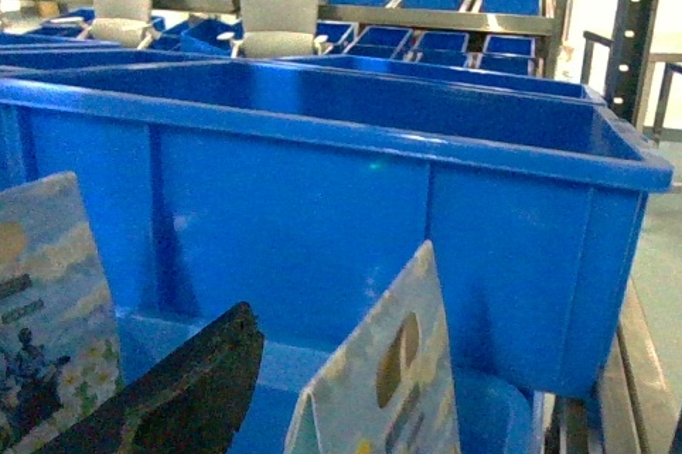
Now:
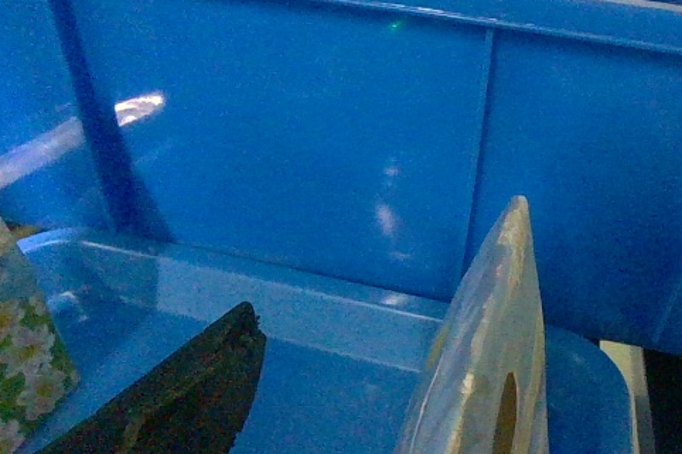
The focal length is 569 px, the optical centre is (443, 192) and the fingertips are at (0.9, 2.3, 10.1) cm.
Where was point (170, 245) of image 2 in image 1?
[200, 318]
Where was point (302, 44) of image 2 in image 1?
[307, 173]
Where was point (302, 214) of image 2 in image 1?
[303, 294]
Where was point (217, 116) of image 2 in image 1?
[246, 223]
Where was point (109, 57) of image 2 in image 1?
[176, 182]
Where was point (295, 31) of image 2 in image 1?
[302, 164]
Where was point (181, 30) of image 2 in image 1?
[227, 164]
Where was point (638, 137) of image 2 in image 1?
[530, 232]
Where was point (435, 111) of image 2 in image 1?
[395, 216]
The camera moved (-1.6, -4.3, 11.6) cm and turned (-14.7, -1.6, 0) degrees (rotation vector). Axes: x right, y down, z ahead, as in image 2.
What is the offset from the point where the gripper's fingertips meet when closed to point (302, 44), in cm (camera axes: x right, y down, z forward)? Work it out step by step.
Same point in image 1: (307, 173)
Lens distortion: small
Corrected for the turn = (307, 173) rotated by (14.7, 1.6, 0) degrees = (318, 23)
Parallax in y = 23 - 44 = -21 px
Pixels from centre = 23 - 192 = -169 px
Depth = (focal length * move down - pixels from centre * move ahead) / parallax = (569 * (-4.3) - (-169) * 11.6) / (-21) = (-2446.7 - (-1960.4)) / (-21) = -486.3 / (-21) = 23.2 cm
Right of the camera = (x - centre x) * depth / focal length = (302 - 443) * 23.2 / 569 = -5.7 cm
Down from the camera = (y - centre y) * depth / focal length = (44 - 192) * 23.2 / 569 = -6.0 cm
From the fingertips = (right, down, depth) - fingertips = (-5.7, -6.0, 23.2) - (0.9, 2.3, 10.1) = (-6.6, -8.3, 13.1) cm
Would the fingertips close on that exact spot? no
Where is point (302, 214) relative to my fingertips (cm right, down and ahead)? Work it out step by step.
Same point in image 1: (303, 294)
Lens distortion: small
Corrected for the turn = (303, 294) rotated by (14.7, 1.6, 0) degrees = (321, 147)
Parallax in y = 147 - 214 = -67 px
Pixels from centre = 147 - 192 = -45 px
Depth = (focal length * move down - pixels from centre * move ahead) / parallax = (569 * (-4.3) - (-45) * 11.6) / (-67) = (-2446.7 - (-522)) / (-67) = -1924.7 / (-67) = 28.7 cm
Right of the camera = (x - centre x) * depth / focal length = (302 - 443) * 28.7 / 569 = -7.1 cm
Down from the camera = (y - centre y) * depth / focal length = (214 - 192) * 28.7 / 569 = 1.1 cm
From the fingertips = (right, down, depth) - fingertips = (-7.1, 1.1, 28.7) - (0.9, 2.3, 10.1) = (-8.0, -1.2, 18.6) cm
Would the fingertips close on that exact spot? no
